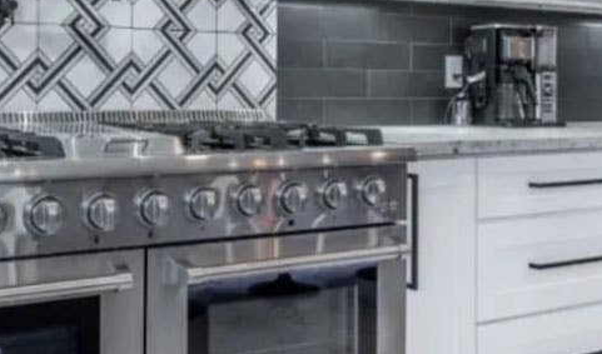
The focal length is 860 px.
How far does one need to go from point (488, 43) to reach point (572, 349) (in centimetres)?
106

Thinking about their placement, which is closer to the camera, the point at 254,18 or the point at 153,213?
the point at 153,213

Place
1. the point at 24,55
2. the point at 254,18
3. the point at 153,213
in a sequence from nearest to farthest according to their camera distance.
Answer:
1. the point at 153,213
2. the point at 24,55
3. the point at 254,18

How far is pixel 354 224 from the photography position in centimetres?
207

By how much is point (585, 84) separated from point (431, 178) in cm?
158

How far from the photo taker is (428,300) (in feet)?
7.59

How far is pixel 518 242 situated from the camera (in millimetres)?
2490

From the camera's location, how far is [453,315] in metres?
2.37

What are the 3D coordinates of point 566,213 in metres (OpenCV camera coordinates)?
(0.74, 0.10, 2.60)

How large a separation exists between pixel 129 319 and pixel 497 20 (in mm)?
2098

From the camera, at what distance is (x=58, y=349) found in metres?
1.67

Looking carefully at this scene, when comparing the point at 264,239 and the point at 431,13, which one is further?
the point at 431,13

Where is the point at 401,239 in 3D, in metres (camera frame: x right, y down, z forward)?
(0.23, 0.15, 2.16)

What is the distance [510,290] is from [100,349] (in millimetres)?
1235

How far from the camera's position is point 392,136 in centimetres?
249

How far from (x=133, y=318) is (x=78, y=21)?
969 mm

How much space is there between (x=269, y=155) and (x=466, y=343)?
86 cm

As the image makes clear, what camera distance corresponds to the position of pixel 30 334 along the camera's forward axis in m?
1.63

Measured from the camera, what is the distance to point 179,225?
179cm

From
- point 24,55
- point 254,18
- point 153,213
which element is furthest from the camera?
point 254,18

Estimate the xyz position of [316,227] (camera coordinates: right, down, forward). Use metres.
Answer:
(0.03, 0.11, 2.00)

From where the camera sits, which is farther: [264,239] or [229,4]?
[229,4]

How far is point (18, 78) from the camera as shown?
7.34 feet
